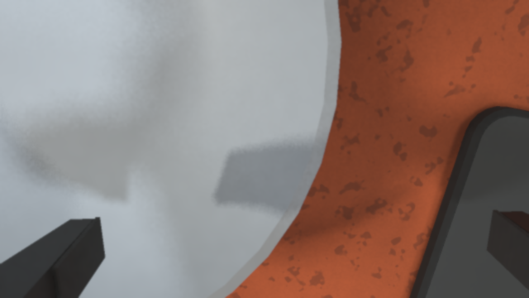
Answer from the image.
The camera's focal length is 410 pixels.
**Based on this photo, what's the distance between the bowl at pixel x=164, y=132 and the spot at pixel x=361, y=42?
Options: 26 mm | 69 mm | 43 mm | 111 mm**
69 mm

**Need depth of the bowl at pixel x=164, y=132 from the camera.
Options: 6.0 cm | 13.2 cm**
13.2 cm

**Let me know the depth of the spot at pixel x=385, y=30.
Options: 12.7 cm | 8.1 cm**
12.7 cm

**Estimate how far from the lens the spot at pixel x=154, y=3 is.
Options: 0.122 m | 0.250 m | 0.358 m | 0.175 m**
0.122 m

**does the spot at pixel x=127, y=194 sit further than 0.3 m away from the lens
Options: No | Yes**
No

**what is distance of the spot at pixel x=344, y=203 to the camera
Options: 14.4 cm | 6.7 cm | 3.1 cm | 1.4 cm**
14.4 cm

